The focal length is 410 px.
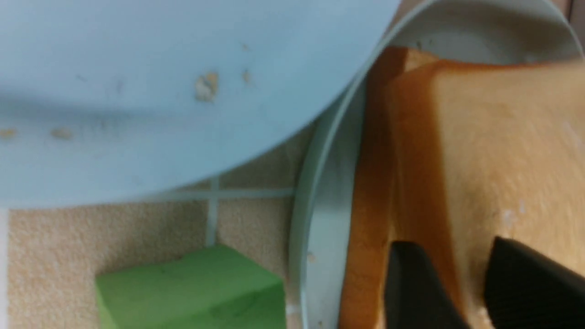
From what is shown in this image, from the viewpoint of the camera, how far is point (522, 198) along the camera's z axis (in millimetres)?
123

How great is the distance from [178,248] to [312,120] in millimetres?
56

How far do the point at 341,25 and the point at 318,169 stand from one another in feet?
0.15

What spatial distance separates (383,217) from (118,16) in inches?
3.70

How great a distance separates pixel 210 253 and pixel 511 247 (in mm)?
80

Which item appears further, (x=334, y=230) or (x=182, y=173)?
(x=334, y=230)

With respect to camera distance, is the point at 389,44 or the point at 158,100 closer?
the point at 158,100

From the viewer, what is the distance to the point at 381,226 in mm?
134

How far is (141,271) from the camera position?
0.10 m

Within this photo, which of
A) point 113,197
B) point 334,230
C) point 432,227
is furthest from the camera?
point 334,230

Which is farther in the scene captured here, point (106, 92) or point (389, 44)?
point (389, 44)

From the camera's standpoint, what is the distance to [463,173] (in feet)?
0.36

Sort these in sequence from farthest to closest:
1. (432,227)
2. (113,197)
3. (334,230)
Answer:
(334,230)
(432,227)
(113,197)

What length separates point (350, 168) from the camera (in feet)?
0.47

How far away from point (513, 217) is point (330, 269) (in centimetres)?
6.0

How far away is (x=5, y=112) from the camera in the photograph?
3.29 inches

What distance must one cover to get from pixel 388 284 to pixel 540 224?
5.8cm

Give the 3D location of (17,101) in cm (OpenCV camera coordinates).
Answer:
(-5.7, -1.4, 8.5)

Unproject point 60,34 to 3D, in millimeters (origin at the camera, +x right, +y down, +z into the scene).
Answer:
(-51, -30, 91)

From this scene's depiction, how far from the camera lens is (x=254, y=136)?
0.10m

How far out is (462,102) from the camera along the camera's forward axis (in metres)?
0.11

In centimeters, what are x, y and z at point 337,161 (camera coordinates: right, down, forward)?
(1.4, -0.3, 13.9)

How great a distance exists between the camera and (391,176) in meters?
0.13
